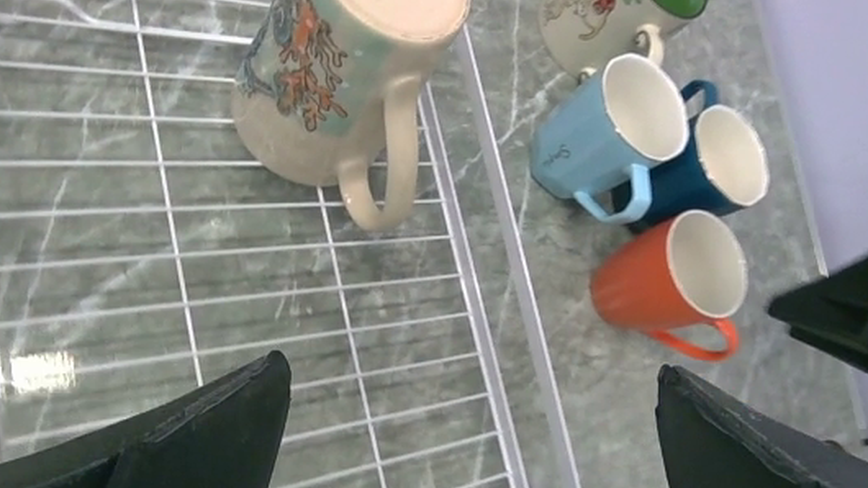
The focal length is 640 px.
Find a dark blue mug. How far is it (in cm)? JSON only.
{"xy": [719, 176], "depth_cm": 50.3}
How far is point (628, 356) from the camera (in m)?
0.545
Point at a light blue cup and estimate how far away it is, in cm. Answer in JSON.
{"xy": [621, 123], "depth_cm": 48.0}
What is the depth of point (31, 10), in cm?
36.4
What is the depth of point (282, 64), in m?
0.305
